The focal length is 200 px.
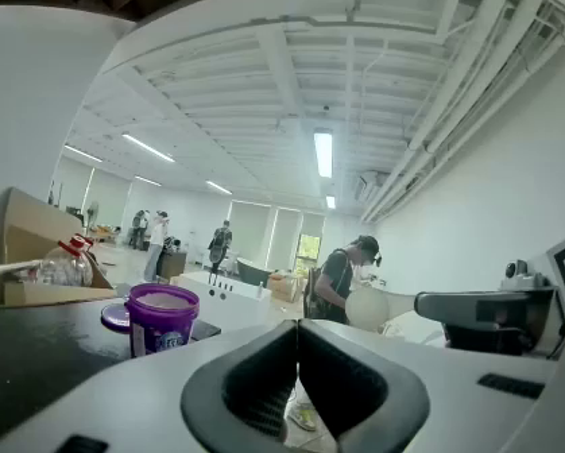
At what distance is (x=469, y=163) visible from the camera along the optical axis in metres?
1.346

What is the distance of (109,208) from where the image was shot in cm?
407.1

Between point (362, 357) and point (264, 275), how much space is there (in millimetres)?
4797

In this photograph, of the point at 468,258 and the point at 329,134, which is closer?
the point at 468,258

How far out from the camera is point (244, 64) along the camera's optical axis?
1.520 m

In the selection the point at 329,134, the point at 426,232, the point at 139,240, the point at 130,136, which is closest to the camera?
the point at 329,134

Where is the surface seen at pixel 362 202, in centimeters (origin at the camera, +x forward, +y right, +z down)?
(421.3, 172.1, -51.2)

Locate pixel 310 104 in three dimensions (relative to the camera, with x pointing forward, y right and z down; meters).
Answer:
(1.901, 0.281, -1.261)

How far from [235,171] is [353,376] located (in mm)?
4517

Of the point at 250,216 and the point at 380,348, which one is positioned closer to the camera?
the point at 380,348

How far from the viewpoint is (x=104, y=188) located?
155.31 inches

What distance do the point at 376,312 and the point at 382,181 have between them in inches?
128.60

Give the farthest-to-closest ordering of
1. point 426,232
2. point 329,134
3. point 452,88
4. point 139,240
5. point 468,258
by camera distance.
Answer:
point 139,240
point 426,232
point 329,134
point 468,258
point 452,88

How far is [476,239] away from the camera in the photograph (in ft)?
3.809

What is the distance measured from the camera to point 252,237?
453.0cm

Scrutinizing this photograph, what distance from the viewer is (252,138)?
293.4cm

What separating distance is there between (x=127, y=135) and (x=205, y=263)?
2.931 meters

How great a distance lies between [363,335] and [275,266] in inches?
179.52

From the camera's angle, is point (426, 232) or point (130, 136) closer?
point (426, 232)

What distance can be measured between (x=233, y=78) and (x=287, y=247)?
11.494 ft

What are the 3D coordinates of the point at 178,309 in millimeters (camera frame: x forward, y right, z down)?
(391, -218, 174)

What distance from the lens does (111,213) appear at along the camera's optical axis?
4.100 meters

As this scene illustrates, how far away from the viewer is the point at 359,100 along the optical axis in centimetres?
165.4
